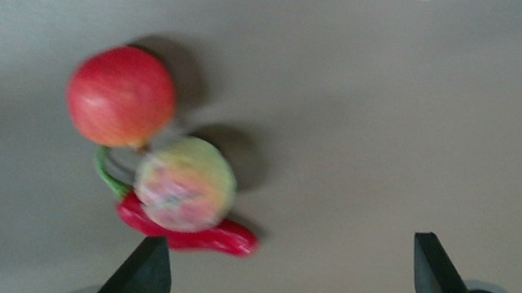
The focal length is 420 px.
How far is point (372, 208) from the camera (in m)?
0.398
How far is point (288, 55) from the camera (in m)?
0.343
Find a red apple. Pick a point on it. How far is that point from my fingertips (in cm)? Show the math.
Where the fingertips would meet: at (292, 242), depth ≈ 16.4 cm
Red apple: at (119, 93), depth ≈ 29.8 cm
Ahead = object depth - fingertip depth = 29.8 - 16.4 = 13.4 cm
Right of the fingertips ≈ -13.3 cm
Down from the fingertips ≈ -5.8 cm
Total distance = √(ahead² + right² + down²) = √(13.4² + (-13.3)² + (-5.8)²) = 19.8 cm
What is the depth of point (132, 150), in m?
0.390
